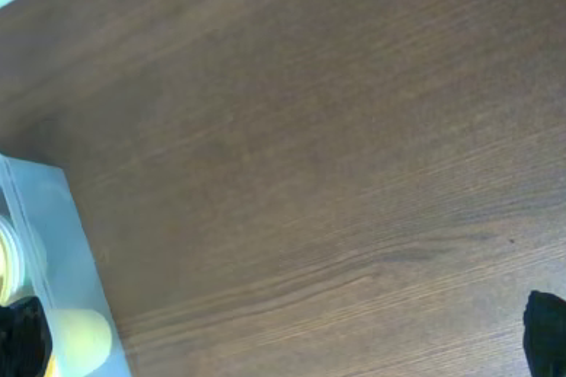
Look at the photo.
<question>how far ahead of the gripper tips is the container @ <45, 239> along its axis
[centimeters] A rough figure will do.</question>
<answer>28</answer>
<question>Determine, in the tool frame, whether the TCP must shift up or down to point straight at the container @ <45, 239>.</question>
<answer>down</answer>
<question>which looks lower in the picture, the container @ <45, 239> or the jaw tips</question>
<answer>the jaw tips</answer>
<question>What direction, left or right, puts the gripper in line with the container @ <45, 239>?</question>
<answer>left</answer>
